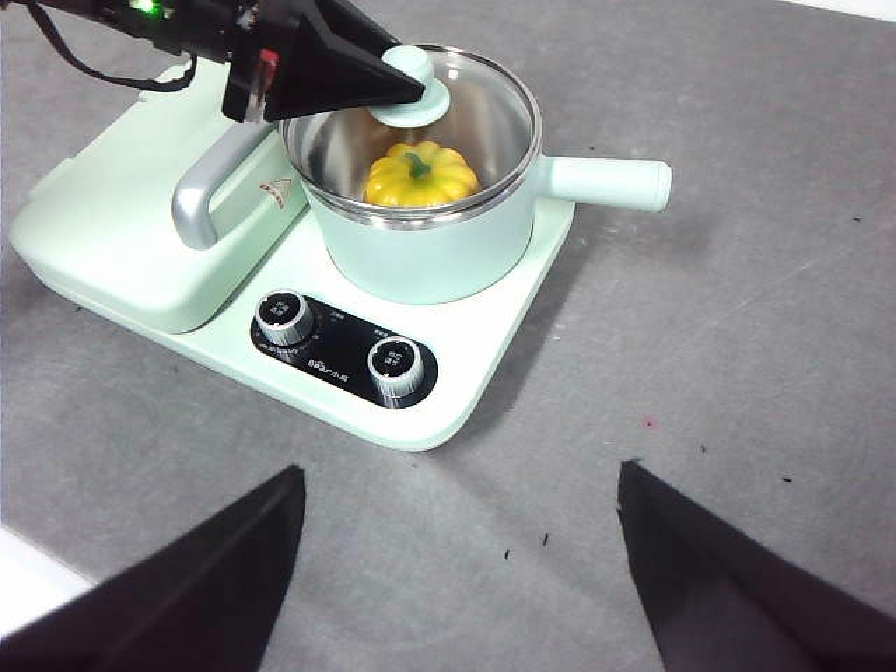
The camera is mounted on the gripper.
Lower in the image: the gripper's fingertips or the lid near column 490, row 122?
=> the gripper's fingertips
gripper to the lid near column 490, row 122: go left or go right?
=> right
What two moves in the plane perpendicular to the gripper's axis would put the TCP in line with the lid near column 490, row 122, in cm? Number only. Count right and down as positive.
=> 2.1, -5.1
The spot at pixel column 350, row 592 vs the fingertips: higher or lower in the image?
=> lower
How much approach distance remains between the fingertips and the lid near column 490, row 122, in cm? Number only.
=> 34.2
